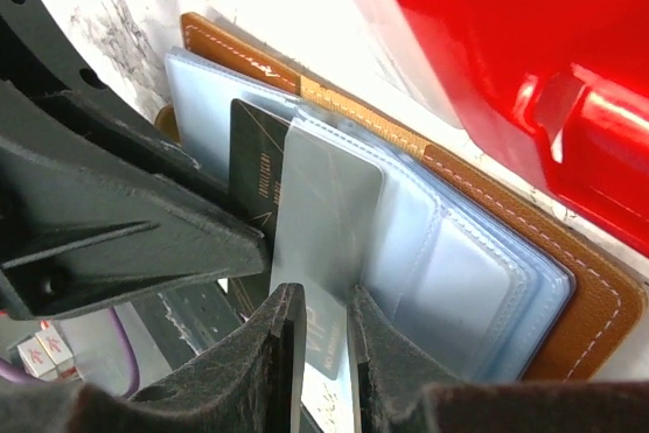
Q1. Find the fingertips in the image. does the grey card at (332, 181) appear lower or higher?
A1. higher

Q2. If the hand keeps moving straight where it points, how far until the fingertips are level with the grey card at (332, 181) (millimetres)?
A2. about 18 mm

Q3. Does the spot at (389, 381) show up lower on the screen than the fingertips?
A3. yes

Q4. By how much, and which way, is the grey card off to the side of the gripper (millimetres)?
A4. 2 mm right

